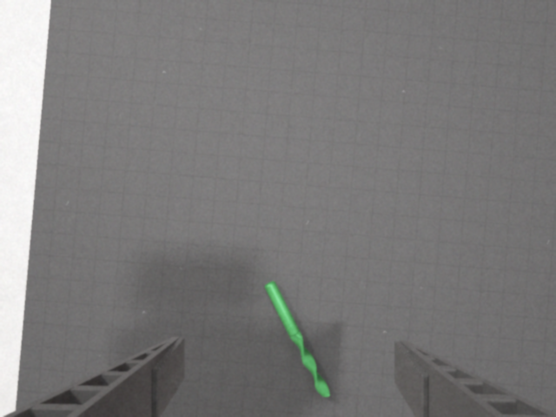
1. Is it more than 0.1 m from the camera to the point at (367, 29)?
yes
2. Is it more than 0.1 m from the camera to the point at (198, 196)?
yes
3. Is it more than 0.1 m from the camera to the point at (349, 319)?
yes
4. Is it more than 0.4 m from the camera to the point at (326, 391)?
no
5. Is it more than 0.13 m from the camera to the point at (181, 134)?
yes
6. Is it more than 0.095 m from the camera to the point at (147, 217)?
yes
